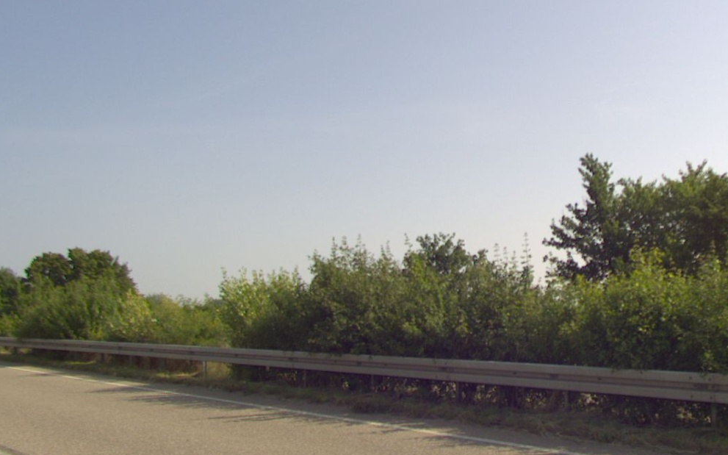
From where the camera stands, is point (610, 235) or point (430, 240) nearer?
point (610, 235)

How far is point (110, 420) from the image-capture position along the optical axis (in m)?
11.1

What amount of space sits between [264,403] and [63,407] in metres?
3.33

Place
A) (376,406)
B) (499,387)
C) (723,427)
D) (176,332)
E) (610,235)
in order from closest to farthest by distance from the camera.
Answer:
(723,427) → (499,387) → (376,406) → (176,332) → (610,235)

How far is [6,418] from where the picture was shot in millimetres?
11674

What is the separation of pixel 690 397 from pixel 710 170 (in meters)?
26.9

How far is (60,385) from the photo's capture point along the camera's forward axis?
56.3 feet

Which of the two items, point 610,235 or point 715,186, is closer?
point 715,186

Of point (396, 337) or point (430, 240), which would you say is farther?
point (430, 240)

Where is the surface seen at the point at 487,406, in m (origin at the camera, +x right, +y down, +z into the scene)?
(1.91, 2.69, 11.04)

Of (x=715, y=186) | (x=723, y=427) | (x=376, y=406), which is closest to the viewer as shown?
(x=723, y=427)

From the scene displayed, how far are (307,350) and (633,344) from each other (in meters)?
6.31

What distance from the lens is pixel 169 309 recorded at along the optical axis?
18134 millimetres

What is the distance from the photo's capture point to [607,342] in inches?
329

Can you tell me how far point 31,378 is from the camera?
18879mm

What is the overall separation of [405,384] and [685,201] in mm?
18978

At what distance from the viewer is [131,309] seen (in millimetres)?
19609

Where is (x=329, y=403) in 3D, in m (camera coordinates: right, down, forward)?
(-0.53, 2.70, 11.53)

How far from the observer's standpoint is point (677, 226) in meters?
32.6

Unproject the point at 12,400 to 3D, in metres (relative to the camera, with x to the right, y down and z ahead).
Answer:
(-6.38, 3.13, 14.31)

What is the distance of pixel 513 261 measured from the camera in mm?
10320

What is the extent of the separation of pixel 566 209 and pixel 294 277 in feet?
70.3

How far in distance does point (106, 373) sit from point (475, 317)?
11.7 metres
